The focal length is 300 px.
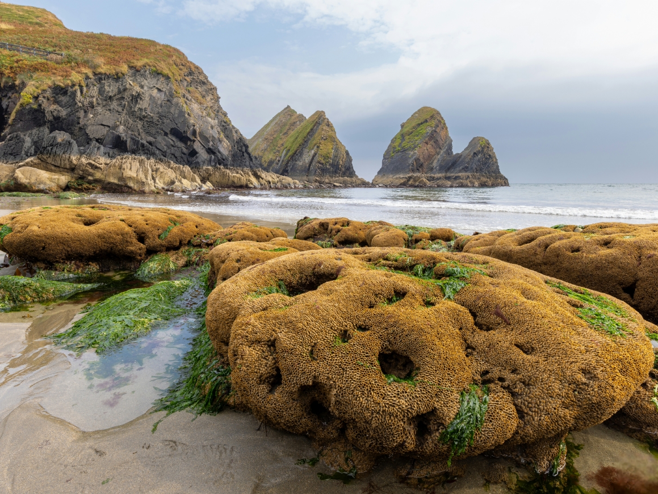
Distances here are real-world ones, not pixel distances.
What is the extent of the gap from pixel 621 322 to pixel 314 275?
3102mm

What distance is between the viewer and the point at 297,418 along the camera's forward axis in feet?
7.92

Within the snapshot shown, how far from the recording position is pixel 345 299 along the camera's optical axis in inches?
117

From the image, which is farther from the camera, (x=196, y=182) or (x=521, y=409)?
(x=196, y=182)

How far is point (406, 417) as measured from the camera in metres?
2.15

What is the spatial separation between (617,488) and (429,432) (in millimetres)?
1463

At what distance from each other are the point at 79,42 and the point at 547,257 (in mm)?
70378

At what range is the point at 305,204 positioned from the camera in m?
31.5

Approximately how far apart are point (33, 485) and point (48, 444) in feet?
1.34

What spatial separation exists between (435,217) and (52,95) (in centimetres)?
4774

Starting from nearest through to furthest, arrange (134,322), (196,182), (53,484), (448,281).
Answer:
(53,484) < (448,281) < (134,322) < (196,182)

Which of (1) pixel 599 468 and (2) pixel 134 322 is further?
(2) pixel 134 322

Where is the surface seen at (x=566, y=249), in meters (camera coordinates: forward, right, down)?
(5.91, 4.56, 0.06)

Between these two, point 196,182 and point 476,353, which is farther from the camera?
point 196,182

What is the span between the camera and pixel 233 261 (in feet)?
16.7

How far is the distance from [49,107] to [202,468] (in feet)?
168

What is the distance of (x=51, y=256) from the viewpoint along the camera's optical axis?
677cm

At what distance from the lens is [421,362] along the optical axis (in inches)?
95.6

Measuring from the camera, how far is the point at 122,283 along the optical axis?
268 inches

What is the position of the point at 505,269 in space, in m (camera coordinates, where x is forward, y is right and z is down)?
(3.89, 2.23, 0.29)

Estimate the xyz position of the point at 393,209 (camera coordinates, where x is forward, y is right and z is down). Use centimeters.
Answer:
(2718, 573, -333)

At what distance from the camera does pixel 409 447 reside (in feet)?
6.99

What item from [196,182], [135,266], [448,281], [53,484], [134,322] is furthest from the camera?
[196,182]
